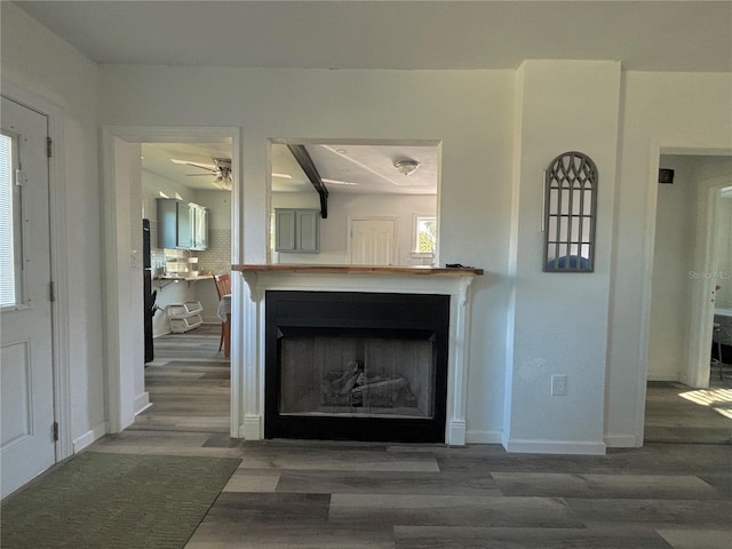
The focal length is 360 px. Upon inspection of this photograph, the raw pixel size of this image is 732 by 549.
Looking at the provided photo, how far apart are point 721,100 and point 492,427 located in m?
2.66

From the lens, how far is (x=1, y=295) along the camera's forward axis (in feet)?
6.09

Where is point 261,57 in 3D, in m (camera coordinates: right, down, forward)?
(-0.66, -1.38, 2.28)

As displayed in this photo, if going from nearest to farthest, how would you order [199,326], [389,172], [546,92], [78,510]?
[78,510]
[546,92]
[389,172]
[199,326]

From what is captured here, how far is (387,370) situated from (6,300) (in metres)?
2.22

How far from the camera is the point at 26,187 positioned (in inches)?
77.5

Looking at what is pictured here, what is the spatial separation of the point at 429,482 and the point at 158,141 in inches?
111

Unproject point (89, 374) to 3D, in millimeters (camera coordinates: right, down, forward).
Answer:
(-1866, 676, 2420)

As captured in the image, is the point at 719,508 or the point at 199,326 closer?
the point at 719,508

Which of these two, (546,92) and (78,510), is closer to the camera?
(78,510)

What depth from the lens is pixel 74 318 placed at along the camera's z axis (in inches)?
89.8

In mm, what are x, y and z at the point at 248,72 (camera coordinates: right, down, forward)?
(-791, -1363, 2418)

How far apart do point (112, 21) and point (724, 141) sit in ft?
12.5

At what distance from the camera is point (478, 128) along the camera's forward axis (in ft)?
7.92

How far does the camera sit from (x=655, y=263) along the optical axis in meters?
3.81

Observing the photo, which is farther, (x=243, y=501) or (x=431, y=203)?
(x=431, y=203)

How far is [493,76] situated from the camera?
238 cm

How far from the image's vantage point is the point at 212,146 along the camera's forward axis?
13.3ft

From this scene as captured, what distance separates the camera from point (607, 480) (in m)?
2.10

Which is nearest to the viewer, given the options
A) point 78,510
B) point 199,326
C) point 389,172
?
point 78,510

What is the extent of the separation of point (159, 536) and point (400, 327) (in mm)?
1656

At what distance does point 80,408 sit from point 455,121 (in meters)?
3.12

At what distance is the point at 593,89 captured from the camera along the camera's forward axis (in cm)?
229
